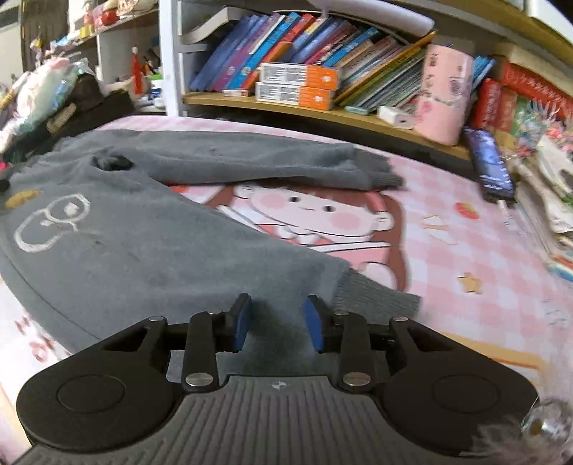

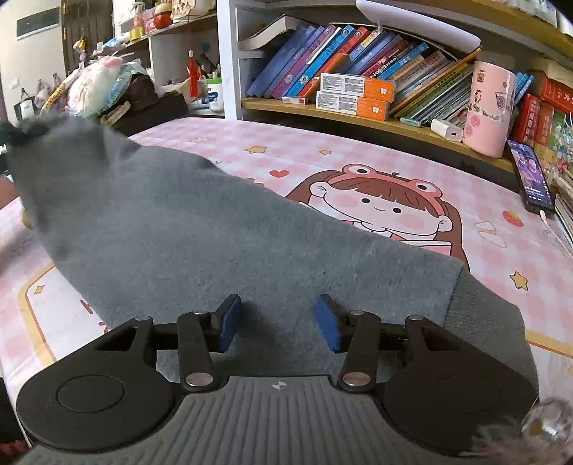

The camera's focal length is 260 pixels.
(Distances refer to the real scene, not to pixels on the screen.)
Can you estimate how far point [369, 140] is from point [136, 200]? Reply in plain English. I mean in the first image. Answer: My estimate is 39.5 cm.
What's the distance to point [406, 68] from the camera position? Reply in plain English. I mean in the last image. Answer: Looks like 39.9 cm.
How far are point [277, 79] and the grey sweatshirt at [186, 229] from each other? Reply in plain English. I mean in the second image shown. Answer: Roughly 54.6 cm in a straight line.
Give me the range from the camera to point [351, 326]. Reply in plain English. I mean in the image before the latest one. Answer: 8.2 cm, roughly.
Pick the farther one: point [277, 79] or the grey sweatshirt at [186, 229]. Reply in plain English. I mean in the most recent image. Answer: It would be point [277, 79].
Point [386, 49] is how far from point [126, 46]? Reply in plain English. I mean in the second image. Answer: My estimate is 92.4 cm.
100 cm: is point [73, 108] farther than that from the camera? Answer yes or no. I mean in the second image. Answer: No.
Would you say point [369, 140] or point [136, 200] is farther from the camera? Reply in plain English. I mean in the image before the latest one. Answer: Point [369, 140] lies farther out.
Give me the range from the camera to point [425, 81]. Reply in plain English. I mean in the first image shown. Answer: Approximately 32.3 cm.
